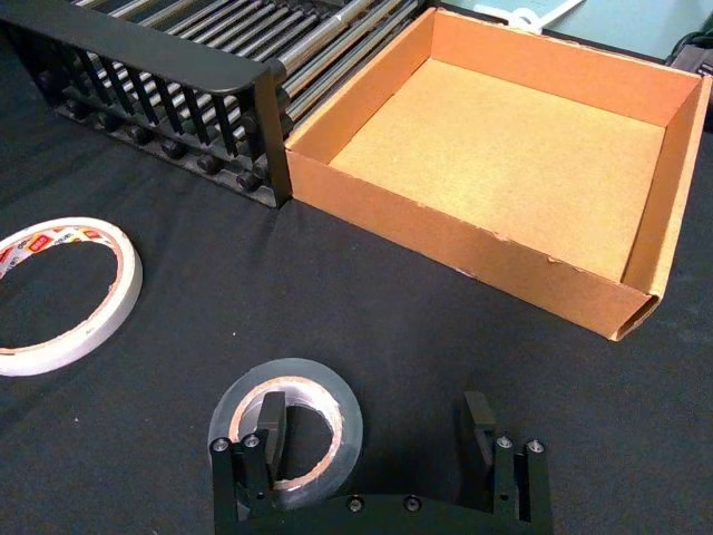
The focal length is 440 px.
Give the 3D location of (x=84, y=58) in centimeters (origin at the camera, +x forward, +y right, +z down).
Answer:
(27.7, -17.5, -13.7)

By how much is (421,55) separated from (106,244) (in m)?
0.274

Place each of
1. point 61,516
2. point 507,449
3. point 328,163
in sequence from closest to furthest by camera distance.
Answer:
point 507,449 → point 61,516 → point 328,163

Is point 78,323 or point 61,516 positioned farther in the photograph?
point 78,323

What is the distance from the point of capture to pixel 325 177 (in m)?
0.243

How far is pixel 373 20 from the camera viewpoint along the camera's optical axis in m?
0.290

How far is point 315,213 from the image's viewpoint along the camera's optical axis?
26.8 cm

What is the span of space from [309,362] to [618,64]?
0.293m

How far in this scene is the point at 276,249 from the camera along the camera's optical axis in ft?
0.827

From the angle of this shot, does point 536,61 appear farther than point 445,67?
No

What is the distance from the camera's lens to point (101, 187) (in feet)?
0.936

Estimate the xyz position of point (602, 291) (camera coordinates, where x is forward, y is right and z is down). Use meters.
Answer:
(0.197, 0.110, 0.008)

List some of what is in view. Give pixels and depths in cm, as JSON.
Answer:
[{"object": "shallow brown cardboard tray", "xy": [468, 239], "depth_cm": 21.9}]

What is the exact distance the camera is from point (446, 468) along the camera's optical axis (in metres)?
0.182

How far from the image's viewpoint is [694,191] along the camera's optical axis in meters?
0.275

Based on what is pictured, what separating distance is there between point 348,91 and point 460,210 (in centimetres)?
10.3

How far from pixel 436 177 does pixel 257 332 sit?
150 mm

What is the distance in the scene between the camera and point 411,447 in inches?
7.35
